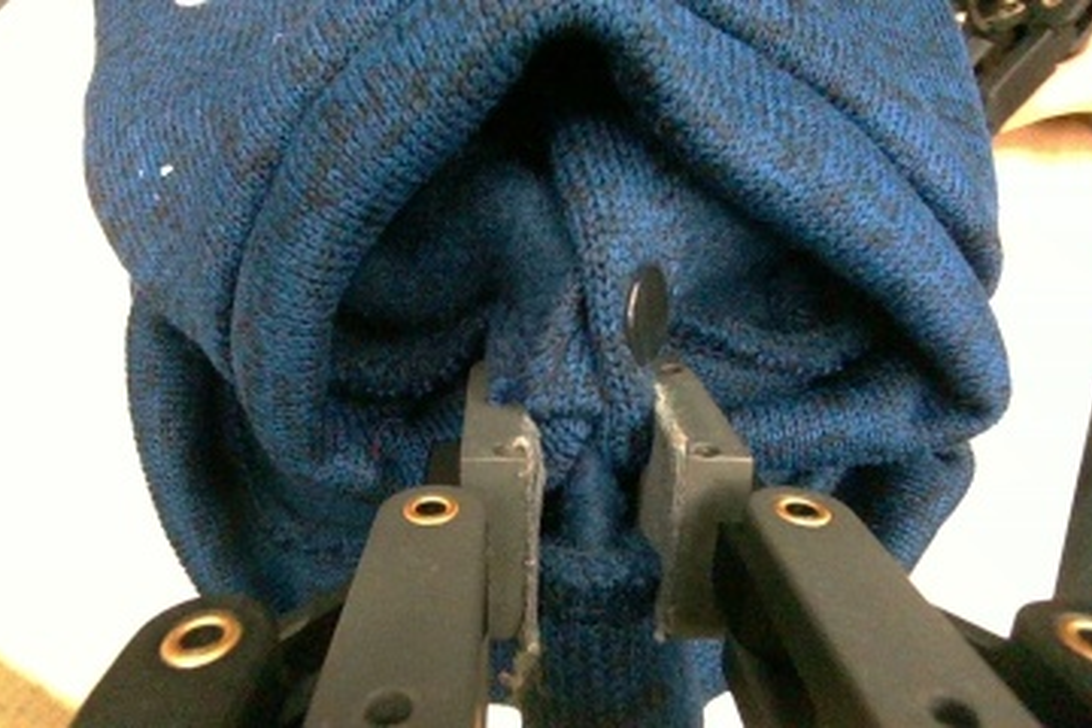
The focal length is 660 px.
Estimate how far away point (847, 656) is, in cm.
5.2
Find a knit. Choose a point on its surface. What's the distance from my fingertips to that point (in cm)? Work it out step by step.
Where the fingertips would meet: pixel (575, 408), depth ≈ 11.4 cm
Knit: pixel (589, 456), depth ≈ 8.7 cm
Forward = object depth − fingertip depth = 8.7 − 11.4 = -2.7 cm
Right of the fingertips ≈ 0.0 cm
Down from the fingertips ≈ 0.5 cm
Distance = √(forward² + right² + down²) = √((-2.7)² + 0.0² + 0.5²) = 2.7 cm
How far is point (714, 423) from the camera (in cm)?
8.1
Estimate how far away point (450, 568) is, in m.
0.06
